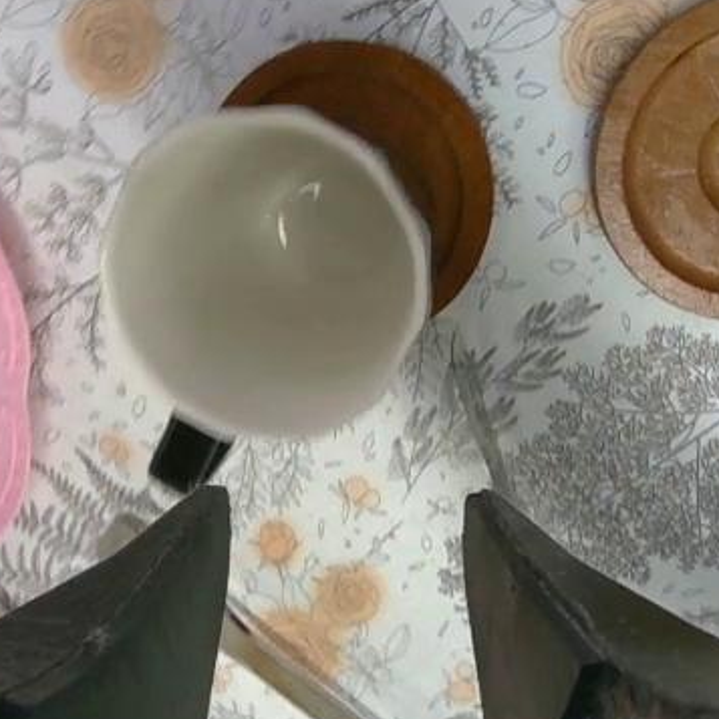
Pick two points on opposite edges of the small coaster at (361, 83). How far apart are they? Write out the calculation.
Real size ≈ 9.5 cm
Edges: (291, 49), (485, 242)
Apparent size = √((485 − 291)² + (242 − 49)²) = 274 px
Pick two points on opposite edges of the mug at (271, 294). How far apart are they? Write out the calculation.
Real size ≈ 8.2 cm
Edges: (219, 112), (312, 433)
Apparent size = √((312 − 219)² + (433 − 112)²) = 334 px
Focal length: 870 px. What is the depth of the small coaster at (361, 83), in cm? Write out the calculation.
Depth = focal length × real size ÷ apparent size = 870 × 9.5 ÷ 274 = 30.2 cm
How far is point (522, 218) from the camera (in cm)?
31.6
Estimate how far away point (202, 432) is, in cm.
24.8
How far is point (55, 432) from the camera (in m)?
0.38
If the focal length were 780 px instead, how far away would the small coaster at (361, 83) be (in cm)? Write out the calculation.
Depth = focal length × real size ÷ apparent size = 780 × 9.5 ÷ 274 = 27.0 cm
